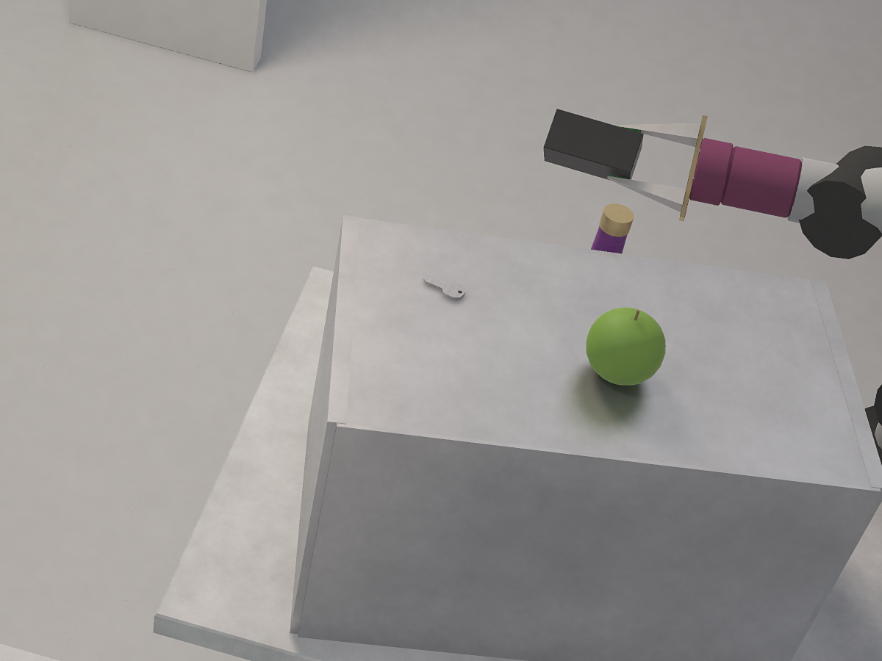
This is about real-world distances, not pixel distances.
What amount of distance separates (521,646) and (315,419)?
286mm

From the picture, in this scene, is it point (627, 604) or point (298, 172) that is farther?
point (298, 172)

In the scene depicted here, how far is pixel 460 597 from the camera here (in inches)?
51.98

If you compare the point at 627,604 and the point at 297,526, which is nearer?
the point at 627,604

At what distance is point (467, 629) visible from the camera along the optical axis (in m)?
1.35

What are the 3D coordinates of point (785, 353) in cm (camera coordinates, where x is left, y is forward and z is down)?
(-31.2, 133.7, 2.1)

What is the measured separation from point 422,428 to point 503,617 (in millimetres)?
248

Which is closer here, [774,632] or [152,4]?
[774,632]

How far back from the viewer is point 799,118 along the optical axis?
3.77m

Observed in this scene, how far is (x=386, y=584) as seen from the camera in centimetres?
130.7

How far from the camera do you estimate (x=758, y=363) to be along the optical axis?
1.32 metres

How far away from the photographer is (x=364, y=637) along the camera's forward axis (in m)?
1.36

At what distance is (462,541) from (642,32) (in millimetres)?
2912

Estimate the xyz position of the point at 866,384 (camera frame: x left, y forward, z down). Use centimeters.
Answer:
(-87.8, 304.2, 11.1)

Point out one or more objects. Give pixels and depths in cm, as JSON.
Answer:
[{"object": "box", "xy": [592, 146], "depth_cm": 169.4}]

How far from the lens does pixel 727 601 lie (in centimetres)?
132.6

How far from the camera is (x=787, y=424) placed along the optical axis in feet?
4.16

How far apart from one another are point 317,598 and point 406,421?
228mm
